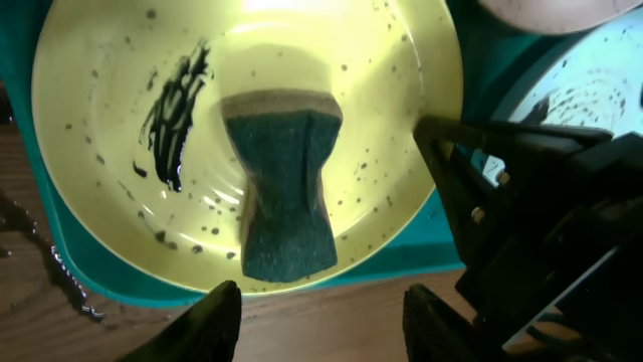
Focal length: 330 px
1. How far must I push the gripper forward so the fingertips line up with the sponge at x=286, y=196?
2.4 inches
2. Along the line the hand is pointing, how far ahead of the fingertips does the plate at x=391, y=91 lie?
4.1 inches
3. In the wrist camera image, does the gripper need to move up or down to point straight at the plate at x=391, y=91?
Up
4. How much should the hand move in the plane at right angles to the fingers to point right at the sponge at x=286, y=196?
0.6 inches to the left; 0.0 inches up
5. Is the target, the plate at x=391, y=91, left or right of where the fingers are?
Right
